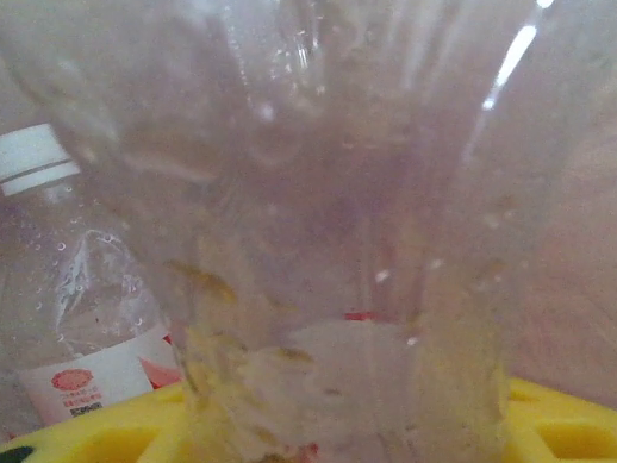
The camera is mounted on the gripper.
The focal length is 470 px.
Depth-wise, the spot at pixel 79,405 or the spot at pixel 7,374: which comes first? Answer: the spot at pixel 79,405
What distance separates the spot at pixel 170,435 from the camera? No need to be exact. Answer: roughly 7 cm
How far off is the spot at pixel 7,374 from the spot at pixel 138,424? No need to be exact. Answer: roughly 21 cm
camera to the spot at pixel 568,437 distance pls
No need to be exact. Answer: roughly 7 cm
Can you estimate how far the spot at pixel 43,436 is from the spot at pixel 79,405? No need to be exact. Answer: roughly 9 cm
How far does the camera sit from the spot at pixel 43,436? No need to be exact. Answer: roughly 7 cm
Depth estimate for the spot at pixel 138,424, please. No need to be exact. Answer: roughly 7 cm
